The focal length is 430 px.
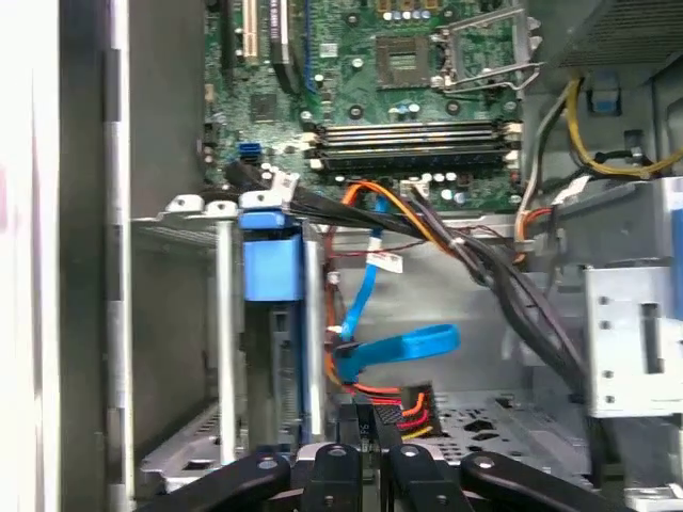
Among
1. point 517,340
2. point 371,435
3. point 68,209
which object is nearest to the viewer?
point 371,435

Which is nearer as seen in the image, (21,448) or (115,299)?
(115,299)

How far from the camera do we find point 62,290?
0.170m

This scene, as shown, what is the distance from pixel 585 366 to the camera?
177 mm

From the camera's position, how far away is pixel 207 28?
13.32 inches

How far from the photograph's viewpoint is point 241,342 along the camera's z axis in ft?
0.616

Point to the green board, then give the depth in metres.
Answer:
[406,63], 0.326 metres

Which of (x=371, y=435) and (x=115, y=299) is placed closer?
(x=371, y=435)

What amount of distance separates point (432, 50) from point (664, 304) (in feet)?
0.805

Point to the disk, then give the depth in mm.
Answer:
[281, 351], 187 mm

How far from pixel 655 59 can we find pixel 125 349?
14.44 inches

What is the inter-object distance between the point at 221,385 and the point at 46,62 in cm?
35.2

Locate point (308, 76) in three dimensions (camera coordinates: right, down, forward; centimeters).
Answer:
(-2.3, -14.1, 32.2)

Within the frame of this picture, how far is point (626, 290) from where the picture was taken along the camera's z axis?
6.75 inches

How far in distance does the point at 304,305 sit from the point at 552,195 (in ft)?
0.766

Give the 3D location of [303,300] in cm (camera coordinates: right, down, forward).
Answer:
(-1.6, 1.8, 19.4)

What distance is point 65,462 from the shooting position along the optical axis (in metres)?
0.167

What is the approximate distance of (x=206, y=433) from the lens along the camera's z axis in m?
0.230

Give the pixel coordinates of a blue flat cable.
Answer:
[410, 342]

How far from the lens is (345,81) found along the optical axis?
0.329m
